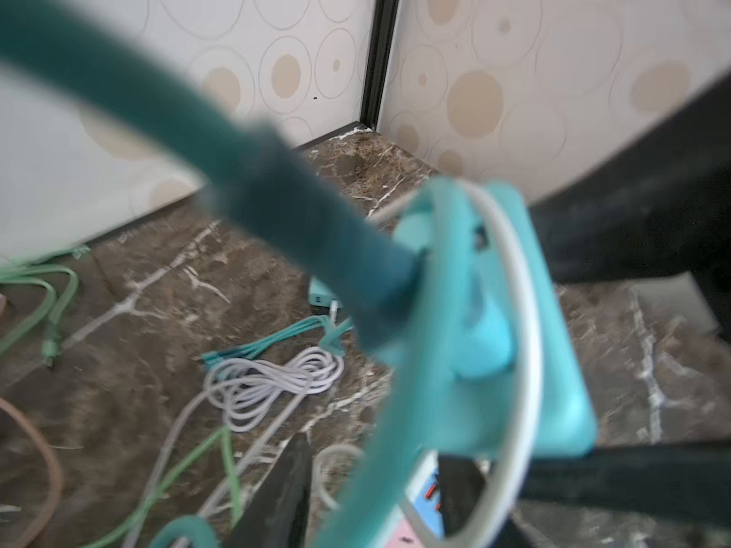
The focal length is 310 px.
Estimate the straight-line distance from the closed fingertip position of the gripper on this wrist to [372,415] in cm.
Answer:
21.4

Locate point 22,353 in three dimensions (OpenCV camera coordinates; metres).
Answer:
(-0.307, 0.066, 0.283)

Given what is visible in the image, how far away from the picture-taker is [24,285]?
0.321 meters

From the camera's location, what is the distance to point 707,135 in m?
0.057

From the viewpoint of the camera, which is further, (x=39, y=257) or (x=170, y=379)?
(x=39, y=257)

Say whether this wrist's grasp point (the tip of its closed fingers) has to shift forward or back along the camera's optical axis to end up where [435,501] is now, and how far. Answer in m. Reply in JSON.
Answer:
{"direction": "forward", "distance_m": 0.142}

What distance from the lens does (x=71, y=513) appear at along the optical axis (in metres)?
0.225

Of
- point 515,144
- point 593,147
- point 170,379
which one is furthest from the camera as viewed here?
point 515,144

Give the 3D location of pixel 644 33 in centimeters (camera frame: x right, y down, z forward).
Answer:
(34.9, -28.1, 37.1)

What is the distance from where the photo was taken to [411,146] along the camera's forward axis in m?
0.670

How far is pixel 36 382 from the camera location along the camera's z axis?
0.271 meters

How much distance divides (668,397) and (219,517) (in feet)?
1.605

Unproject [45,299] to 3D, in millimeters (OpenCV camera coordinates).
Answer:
(-321, 24, 315)

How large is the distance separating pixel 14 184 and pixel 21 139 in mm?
45

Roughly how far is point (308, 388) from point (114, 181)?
0.345 meters

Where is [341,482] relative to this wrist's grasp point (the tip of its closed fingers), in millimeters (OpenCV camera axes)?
(-23, 114, 163)

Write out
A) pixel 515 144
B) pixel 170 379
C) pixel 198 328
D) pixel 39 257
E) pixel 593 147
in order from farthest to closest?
pixel 515 144 → pixel 593 147 → pixel 39 257 → pixel 198 328 → pixel 170 379

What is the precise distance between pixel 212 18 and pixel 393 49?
0.344 metres

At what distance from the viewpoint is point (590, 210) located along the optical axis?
0.066 m

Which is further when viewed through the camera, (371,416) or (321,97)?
(321,97)

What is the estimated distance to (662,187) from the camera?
0.200 ft

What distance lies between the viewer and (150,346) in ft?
0.992

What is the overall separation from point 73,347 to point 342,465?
0.269 metres

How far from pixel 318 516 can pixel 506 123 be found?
58.2cm

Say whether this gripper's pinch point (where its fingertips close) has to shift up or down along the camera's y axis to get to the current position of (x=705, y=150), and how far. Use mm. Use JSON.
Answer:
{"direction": "up", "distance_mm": 73}

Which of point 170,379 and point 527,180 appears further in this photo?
point 527,180

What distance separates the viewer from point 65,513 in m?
0.224
